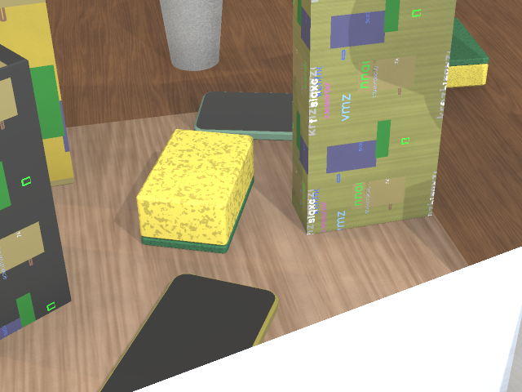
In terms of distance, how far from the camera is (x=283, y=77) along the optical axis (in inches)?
32.07

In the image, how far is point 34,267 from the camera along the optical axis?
520mm

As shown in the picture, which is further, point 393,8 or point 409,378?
point 393,8

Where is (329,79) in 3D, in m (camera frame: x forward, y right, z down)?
(0.543, 0.043, -0.072)

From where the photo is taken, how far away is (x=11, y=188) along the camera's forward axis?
19.12 inches

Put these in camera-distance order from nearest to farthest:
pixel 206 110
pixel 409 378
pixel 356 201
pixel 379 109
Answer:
pixel 409 378 < pixel 379 109 < pixel 356 201 < pixel 206 110

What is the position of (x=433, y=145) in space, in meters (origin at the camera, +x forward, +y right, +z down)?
(0.590, 0.116, -0.034)

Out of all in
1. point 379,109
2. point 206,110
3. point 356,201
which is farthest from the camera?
point 206,110

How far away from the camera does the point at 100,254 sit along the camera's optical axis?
594 mm

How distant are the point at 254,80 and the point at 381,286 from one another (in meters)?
0.310

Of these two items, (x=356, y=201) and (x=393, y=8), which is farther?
(x=356, y=201)

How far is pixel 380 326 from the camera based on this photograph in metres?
0.365

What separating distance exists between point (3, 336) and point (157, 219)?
12.5cm

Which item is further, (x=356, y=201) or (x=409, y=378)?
(x=356, y=201)

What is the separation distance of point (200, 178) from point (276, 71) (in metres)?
0.258

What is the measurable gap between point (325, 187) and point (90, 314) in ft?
0.573

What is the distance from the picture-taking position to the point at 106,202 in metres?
0.646

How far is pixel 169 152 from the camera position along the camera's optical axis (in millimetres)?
625

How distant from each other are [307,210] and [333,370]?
0.239 m

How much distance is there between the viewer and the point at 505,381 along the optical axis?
1.427ft

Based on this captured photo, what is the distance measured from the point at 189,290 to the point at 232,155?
116 millimetres

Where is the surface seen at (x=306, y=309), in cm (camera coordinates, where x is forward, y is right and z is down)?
(54.3, 2.8, 7.1)

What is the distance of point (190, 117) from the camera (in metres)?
0.751
